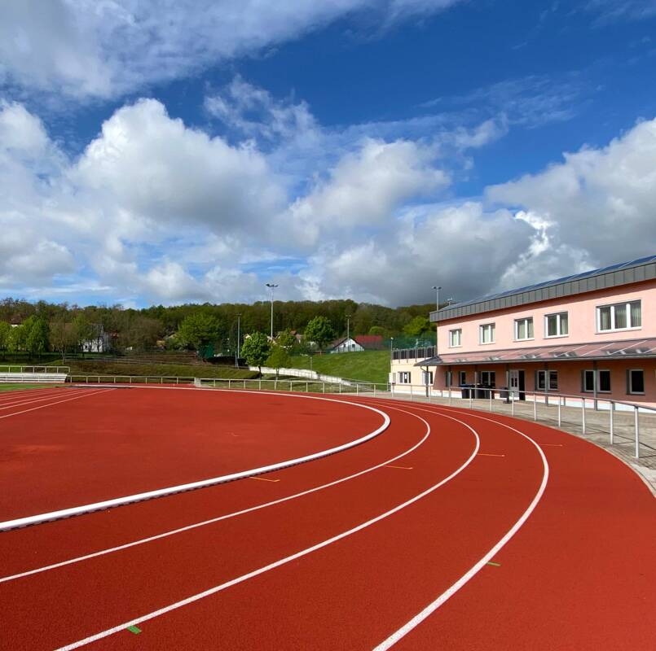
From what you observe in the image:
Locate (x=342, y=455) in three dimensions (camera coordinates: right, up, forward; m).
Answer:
(0.37, -3.30, 12.90)

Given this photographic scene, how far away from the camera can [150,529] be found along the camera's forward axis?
22.7 ft

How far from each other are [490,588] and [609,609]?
1.08 metres

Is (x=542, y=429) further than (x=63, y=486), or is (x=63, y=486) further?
(x=542, y=429)

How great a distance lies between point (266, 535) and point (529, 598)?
10.7 feet

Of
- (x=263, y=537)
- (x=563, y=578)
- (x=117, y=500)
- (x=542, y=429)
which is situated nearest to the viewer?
(x=563, y=578)

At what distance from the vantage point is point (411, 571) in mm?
5555

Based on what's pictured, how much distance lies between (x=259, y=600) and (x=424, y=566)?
6.44 ft

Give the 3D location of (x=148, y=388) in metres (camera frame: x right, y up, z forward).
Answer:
(-15.88, -5.59, 44.94)

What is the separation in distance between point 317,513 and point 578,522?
385 centimetres

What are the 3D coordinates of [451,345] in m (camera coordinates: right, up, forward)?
(9.57, -1.54, 39.19)

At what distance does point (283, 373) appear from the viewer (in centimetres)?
7256

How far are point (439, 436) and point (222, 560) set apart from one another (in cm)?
1161

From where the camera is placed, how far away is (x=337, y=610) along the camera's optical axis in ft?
15.2

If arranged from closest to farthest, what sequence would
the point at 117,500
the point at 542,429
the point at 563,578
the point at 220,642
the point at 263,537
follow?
the point at 220,642 → the point at 563,578 → the point at 263,537 → the point at 117,500 → the point at 542,429

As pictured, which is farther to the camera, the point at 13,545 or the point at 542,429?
the point at 542,429

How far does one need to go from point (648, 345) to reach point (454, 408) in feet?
30.9

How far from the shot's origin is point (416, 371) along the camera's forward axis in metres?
43.5

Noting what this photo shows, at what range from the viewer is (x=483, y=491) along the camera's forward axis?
908 cm

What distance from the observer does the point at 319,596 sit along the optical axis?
491 centimetres

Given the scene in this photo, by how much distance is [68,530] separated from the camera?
6.88 meters

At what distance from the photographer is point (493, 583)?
17.5 feet

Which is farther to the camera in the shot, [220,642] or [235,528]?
[235,528]
